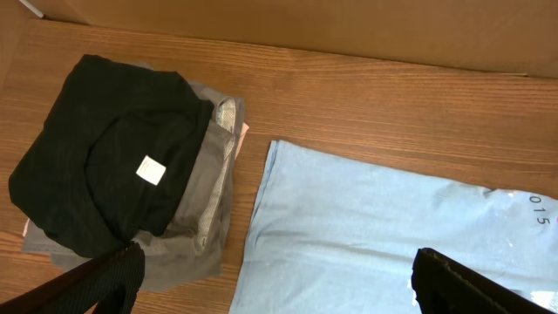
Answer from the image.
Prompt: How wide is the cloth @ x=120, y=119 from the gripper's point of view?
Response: ~19.9 centimeters

